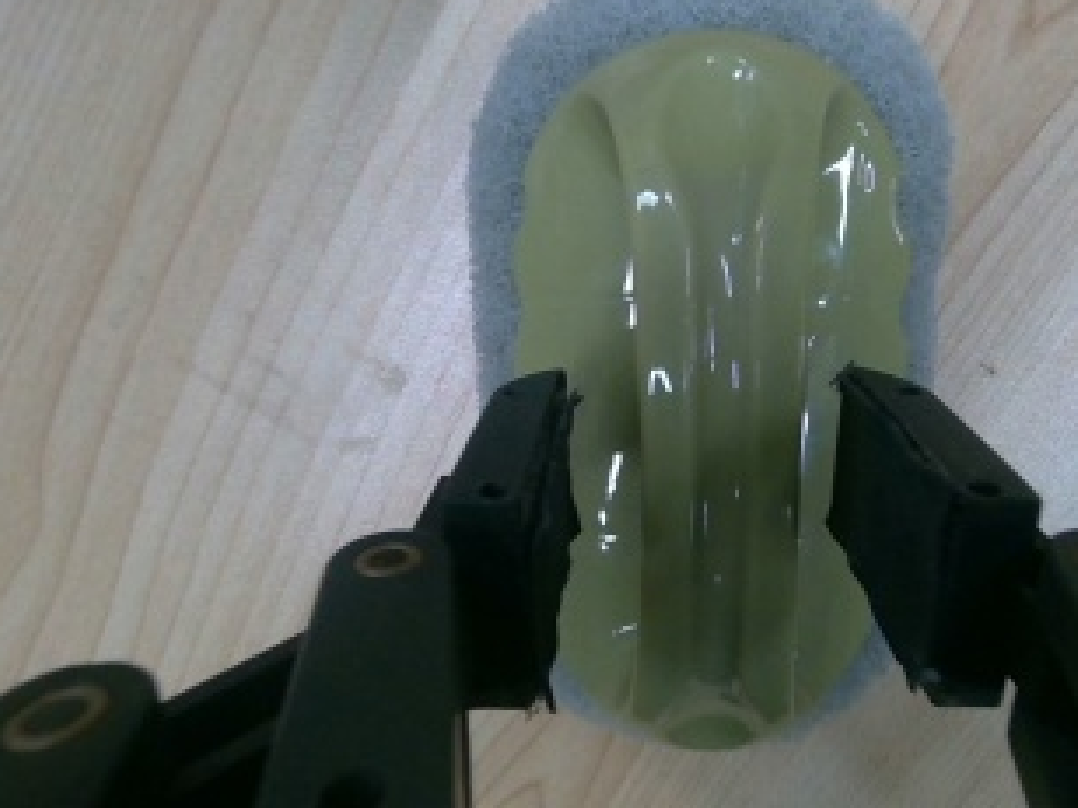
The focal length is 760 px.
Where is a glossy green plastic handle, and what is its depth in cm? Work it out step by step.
Pixel: (712, 264)
Edge pixels: (712, 33), (712, 746)
Size in pixels = 746 - 33 = 713 px
Real size: about 9.8 cm
Distance from the camera = focal length * real size / size in pixels = 760 * 9.8 / 713 = 10.4 cm
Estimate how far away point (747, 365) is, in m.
0.10
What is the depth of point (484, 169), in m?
0.14
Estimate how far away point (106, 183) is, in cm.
14.7
